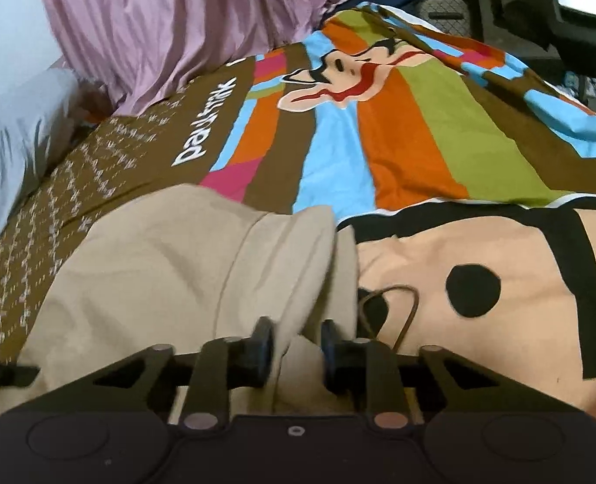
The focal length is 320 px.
Seen from the camera, the pink sheet near (188, 10) lies at a depth of 87.0cm.
The segment joining point (469, 214) and the pink sheet near (188, 10) has a length of 114.1cm.
Of point (85, 171) and point (528, 70), the one with the larger depth is point (85, 171).
